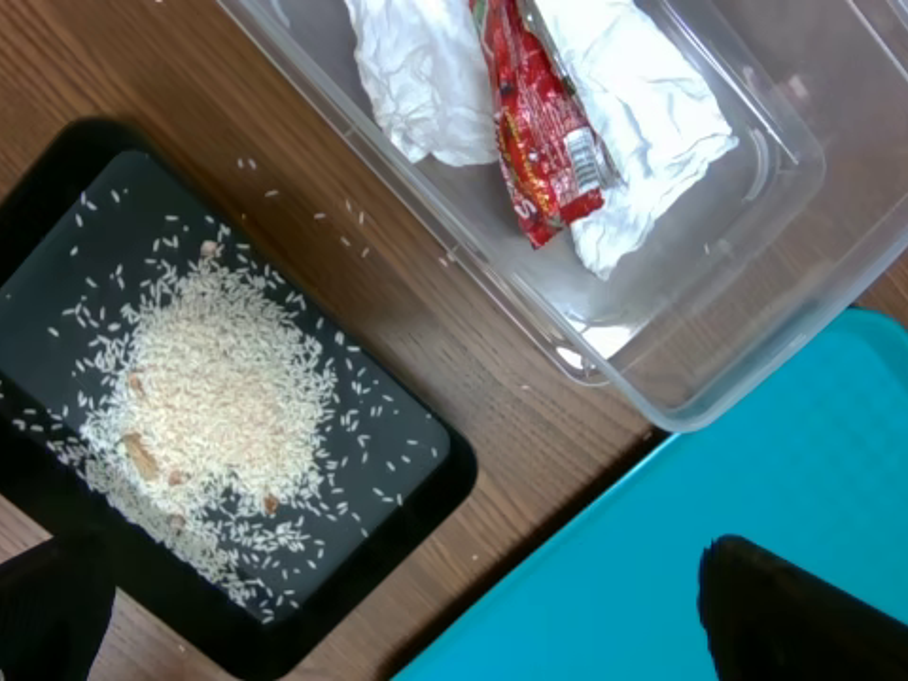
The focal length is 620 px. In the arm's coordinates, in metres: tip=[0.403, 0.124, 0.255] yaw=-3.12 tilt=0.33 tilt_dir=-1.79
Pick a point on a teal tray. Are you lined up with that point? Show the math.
Teal tray: at (852, 471)
Where the gripper would land: (373, 337)
Error right in the picture ≈ 0.300 m
Error up in the picture ≈ -0.086 m
Picture right, in the arm's axes = (cos(yaw), sin(yaw)) = (cos(-3.12), sin(-3.12)) = (-1.000, -0.022)
Picture up, in the arm's axes = (-sin(yaw), cos(yaw)) = (0.022, -1.000)
Move = error right * picture right + error up * picture up = 0.300 * (-1.000, -0.022) + (-0.086) * (0.022, -1.000) = (-0.302, 0.079) m
New position = tip + move = (0.403, 0.124) + (-0.302, 0.079) = (0.101, 0.203) m
Length of the move = sqrt((-0.302)^2 + 0.079^2) = 0.312 m
Lined up (within 0.02 m)? 0.312 >= 0.02, so no
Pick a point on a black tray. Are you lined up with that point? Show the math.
Black tray: at (99, 192)
Where the gripper would land: (373, 337)
Error right in the picture ≈ -0.148 m
Error up in the picture ≈ 0.079 m
Picture right, in the arm's axes = (cos(yaw), sin(yaw)) = (cos(-3.12), sin(-3.12)) = (-1.000, -0.022)
Picture up, in the arm's axes = (-sin(yaw), cos(yaw)) = (0.022, -1.000)
Move = error right * picture right + error up * picture up = -0.148 * (-1.000, -0.022) + 0.079 * (0.022, -1.000) = (0.150, -0.076) m
New position = tip + move = (0.403, 0.124) + (0.150, -0.076) = (0.553, 0.048) m
Length of the move = sqrt(0.150^2 + (-0.076)^2) = 0.168 m
Lined up (within 0.02 m)? 0.168 >= 0.02, so no
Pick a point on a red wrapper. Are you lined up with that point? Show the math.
Red wrapper: at (553, 161)
Where the gripper would land: (373, 337)
Error right in the picture ≈ 0.092 m
Error up in the picture ≈ 0.095 m
Picture right, in the arm's axes = (cos(yaw), sin(yaw)) = (cos(-3.12), sin(-3.12)) = (-1.000, -0.022)
Picture up, in the arm's axes = (-sin(yaw), cos(yaw)) = (0.022, -1.000)
Move = error right * picture right + error up * picture up = 0.092 * (-1.000, -0.022) + 0.095 * (0.022, -1.000) = (-0.090, -0.097) m
New position = tip + move = (0.403, 0.124) + (-0.090, -0.097) = (0.313, 0.027) m
Length of the move = sqrt((-0.090)^2 + (-0.097)^2) = 0.132 m
Lined up (within 0.02 m)? 0.132 >= 0.02, so no
